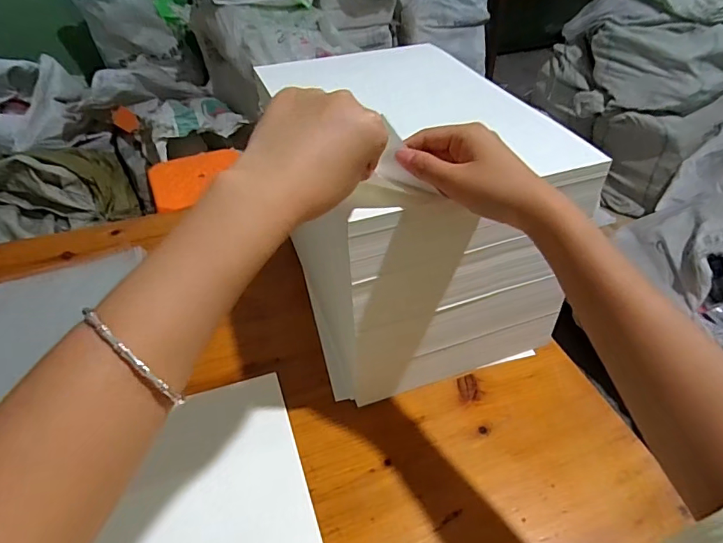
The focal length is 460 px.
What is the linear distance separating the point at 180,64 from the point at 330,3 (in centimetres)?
80.0

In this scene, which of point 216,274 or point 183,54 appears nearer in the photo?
point 216,274

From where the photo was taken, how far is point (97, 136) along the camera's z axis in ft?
6.355

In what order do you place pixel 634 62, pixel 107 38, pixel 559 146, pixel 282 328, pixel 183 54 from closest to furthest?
1. pixel 559 146
2. pixel 282 328
3. pixel 634 62
4. pixel 107 38
5. pixel 183 54

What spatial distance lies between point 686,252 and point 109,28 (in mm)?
2334

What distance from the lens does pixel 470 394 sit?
55.5 cm

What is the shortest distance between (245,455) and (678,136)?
6.034 ft

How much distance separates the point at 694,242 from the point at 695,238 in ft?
0.062

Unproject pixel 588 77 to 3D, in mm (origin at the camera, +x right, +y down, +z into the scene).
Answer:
(901, -769, 1822)

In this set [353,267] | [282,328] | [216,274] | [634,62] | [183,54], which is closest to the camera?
[216,274]

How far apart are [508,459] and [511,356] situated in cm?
14.2

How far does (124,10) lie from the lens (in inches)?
77.99

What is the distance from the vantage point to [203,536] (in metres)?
0.441

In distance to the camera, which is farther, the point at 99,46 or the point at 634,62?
the point at 99,46

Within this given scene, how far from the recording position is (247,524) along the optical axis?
1.482 feet

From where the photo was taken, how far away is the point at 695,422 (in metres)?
0.245

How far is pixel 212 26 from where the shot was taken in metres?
1.868

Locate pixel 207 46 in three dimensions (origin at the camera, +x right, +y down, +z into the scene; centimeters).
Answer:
(-68.8, -100.1, 208.6)

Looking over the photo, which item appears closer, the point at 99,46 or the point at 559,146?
the point at 559,146

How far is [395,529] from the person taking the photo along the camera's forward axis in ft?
1.463

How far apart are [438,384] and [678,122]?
64.65 inches

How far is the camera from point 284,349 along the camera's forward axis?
611 millimetres

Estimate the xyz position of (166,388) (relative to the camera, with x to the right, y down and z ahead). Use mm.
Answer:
(-86, 52, 207)
